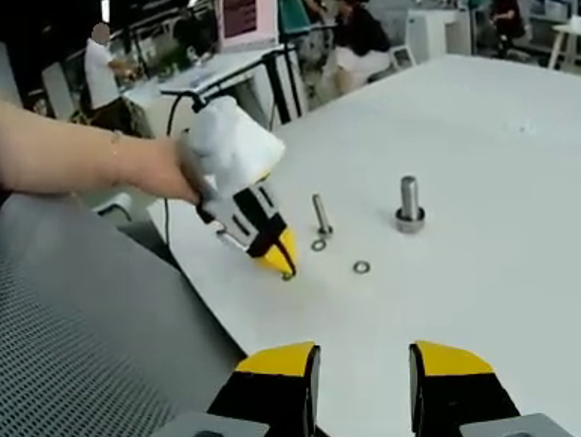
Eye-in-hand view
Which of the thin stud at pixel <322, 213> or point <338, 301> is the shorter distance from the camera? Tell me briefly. Of the thin stud at pixel <322, 213> and point <338, 301>, the camera is closer to point <338, 301>.
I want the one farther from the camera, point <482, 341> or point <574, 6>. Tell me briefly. Seen from the camera, of point <482, 341> and point <574, 6> the further one is point <574, 6>.
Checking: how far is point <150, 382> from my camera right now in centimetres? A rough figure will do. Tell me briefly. Point <150, 382> has a depth from the camera of 20 centimetres.
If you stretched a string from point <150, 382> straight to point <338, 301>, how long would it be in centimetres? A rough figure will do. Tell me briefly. The distance of point <150, 382> from point <338, 301> is about 20 centimetres.
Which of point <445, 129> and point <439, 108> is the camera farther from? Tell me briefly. Of the pair point <445, 129> and point <439, 108>, the one farther out is point <439, 108>.
